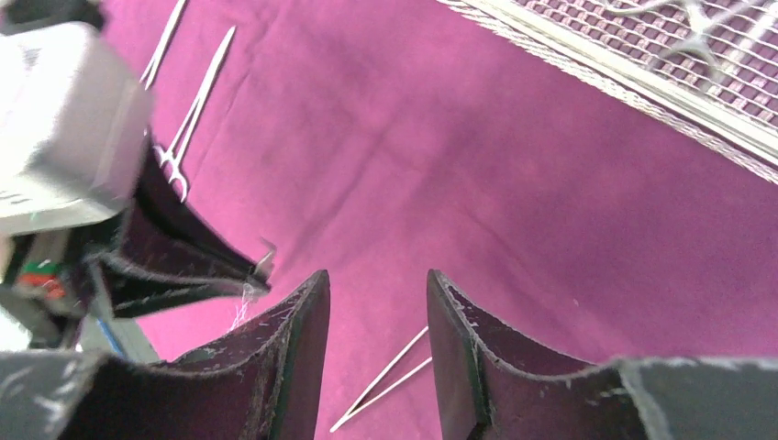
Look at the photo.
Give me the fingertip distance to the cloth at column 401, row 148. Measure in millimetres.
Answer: 112 millimetres
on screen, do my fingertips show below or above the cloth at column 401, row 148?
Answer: below
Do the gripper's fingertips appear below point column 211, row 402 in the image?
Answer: no
